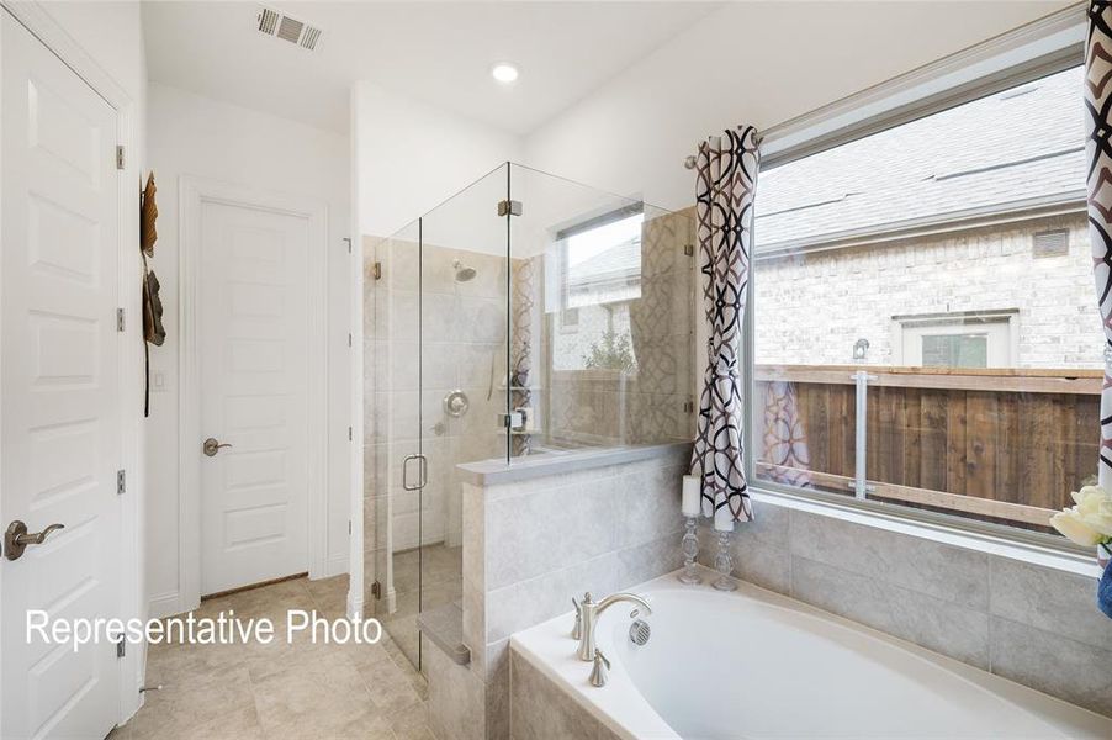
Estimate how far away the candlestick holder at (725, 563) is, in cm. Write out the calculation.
Endpoints: (722, 529), (724, 590)
True size: about 24.2 cm
Size in pixels = sqrt((724 - 722)^2 + (590 - 529)^2) = 61 px
Focal length: about 490 px
Depth = focal length * true size / size in pixels = 490 * 24.2 / 61 = 194.4 cm
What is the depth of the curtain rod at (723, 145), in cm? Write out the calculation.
Endpoints: (686, 157), (759, 147)
True size: about 30.6 cm
Size in pixels = sqrt((759 - 686)^2 + (157 - 147)^2) = 74 px
Depth = focal length * true size / size in pixels = 490 * 30.6 / 74 = 202.6 cm
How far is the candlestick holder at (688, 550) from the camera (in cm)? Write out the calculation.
Endpoints: (687, 517), (690, 583)
True size: about 27.0 cm
Size in pixels = sqrt((690 - 687)^2 + (583 - 517)^2) = 66 px
Depth = focal length * true size / size in pixels = 490 * 27.0 / 66 = 200.5 cm
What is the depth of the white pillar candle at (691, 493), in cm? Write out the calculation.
Endpoints: (691, 475), (691, 517)
True size: about 16.9 cm
Size in pixels = 517 - 475 = 42 px
Depth = focal length * true size / size in pixels = 490 * 16.9 / 42 = 197.2 cm
